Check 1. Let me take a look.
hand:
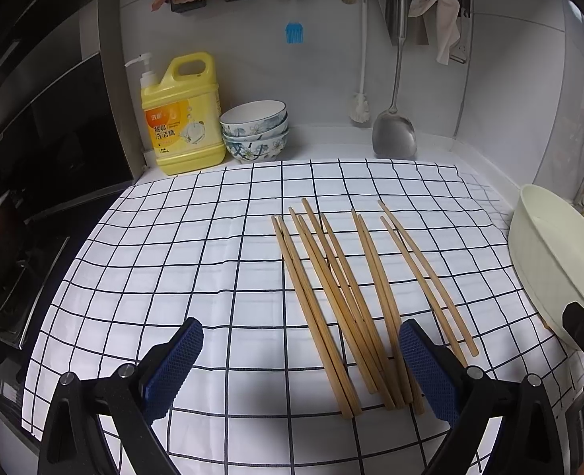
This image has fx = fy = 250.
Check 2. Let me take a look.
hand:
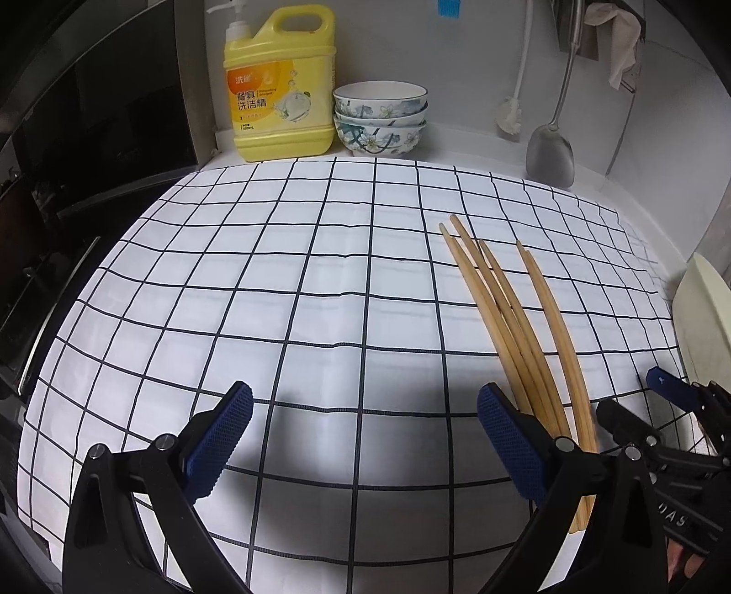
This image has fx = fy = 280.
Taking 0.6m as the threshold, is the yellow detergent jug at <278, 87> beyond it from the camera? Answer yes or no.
No.
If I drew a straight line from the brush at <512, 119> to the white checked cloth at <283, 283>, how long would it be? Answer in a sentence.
The Euclidean distance from the brush at <512, 119> to the white checked cloth at <283, 283> measures 0.42m.
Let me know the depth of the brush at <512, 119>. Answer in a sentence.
The distance between the lens and the brush at <512, 119> is 0.32m.
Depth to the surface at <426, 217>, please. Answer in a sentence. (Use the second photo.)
Seen from the camera, the surface at <426, 217> lies at a depth of 0.25m.
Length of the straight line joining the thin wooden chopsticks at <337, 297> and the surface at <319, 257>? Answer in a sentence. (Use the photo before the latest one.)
A straight line from the thin wooden chopsticks at <337, 297> to the surface at <319, 257> would be 0.05m long.
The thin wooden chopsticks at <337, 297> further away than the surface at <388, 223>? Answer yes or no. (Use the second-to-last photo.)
No.
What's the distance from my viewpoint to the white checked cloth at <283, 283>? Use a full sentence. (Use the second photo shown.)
The camera's distance to the white checked cloth at <283, 283> comes out to 0.19m.
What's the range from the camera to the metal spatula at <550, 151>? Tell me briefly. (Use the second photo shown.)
The metal spatula at <550, 151> sits 0.29m from the camera.
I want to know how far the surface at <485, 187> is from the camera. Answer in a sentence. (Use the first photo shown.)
Along the camera's viewing axis, the surface at <485, 187> is 0.36m out.
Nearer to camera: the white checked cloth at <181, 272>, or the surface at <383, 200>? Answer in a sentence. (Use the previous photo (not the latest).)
Of the white checked cloth at <181, 272> and the surface at <383, 200>, the lower depth value goes to the white checked cloth at <181, 272>.
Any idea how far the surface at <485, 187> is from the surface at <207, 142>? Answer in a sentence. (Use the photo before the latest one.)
Going straight from the surface at <485, 187> to the surface at <207, 142> covers 0.53m.
